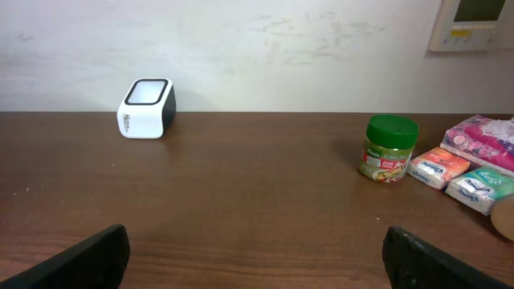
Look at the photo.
Operator question: is the packet at (438, 165) to the gripper's left in this view? Answer yes or no.
No
Operator question: is the jar to the gripper's left in this view? Answer yes or no.
No
How far off is the packet at (438, 165) from whoever took this picture in inches?
14.8 inches
What's the approach-axis offset to the jar from the fingertips in inches?
9.9 inches
